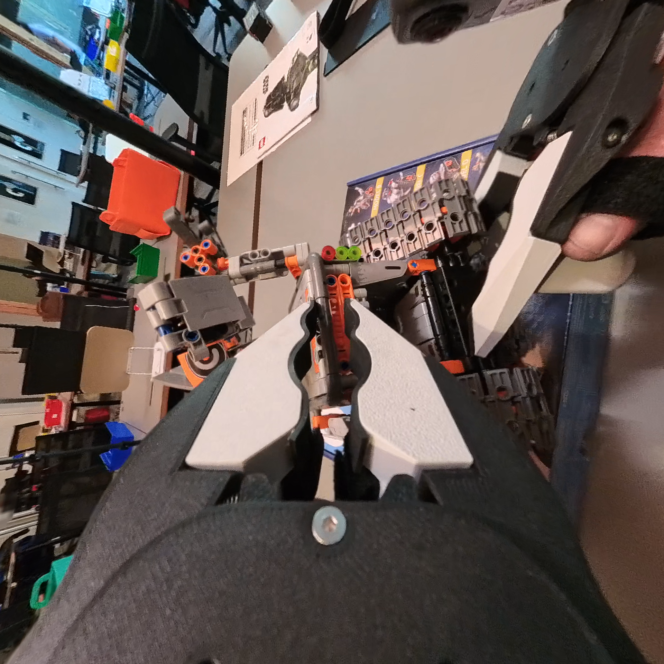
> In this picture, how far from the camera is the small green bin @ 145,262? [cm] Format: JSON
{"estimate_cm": 175.5}
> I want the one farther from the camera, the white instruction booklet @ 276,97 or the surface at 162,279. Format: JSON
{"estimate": "surface at 162,279"}
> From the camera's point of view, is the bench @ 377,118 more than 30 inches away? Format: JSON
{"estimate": false}
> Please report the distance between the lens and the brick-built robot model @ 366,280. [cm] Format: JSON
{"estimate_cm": 16.1}
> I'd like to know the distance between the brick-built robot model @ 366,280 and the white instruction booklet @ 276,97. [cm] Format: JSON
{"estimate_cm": 60.8}
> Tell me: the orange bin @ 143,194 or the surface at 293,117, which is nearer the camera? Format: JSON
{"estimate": "surface at 293,117"}
